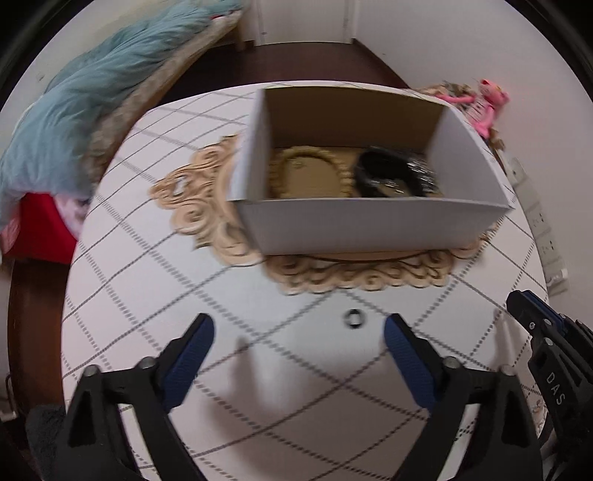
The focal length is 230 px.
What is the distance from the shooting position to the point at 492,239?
172mm

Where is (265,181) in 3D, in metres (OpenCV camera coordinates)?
(-0.026, -0.057, 0.178)

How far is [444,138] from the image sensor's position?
0.167 metres

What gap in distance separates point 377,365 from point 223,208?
6.88 inches

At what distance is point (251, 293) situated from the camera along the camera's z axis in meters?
0.160

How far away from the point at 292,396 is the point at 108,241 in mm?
232

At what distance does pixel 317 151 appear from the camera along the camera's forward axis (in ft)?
0.664

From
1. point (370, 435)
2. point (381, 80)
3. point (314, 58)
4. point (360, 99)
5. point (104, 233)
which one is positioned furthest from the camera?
point (314, 58)

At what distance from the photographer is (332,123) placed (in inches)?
7.27

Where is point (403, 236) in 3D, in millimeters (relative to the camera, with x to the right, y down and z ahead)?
(70, -10, 141)

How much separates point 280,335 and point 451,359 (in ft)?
0.359

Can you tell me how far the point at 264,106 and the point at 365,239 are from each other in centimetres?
13.5

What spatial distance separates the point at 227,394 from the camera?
13.0 cm

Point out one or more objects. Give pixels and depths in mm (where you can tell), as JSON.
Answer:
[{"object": "ornate wooden mat", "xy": [200, 199], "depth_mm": 194}, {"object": "white cardboard box", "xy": [370, 225], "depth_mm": 127}, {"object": "blue blanket", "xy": [85, 103]}, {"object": "small dark ring", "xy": [354, 318]}]

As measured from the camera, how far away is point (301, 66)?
1.194 metres

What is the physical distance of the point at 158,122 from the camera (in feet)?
0.854

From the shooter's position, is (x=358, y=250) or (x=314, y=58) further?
(x=314, y=58)
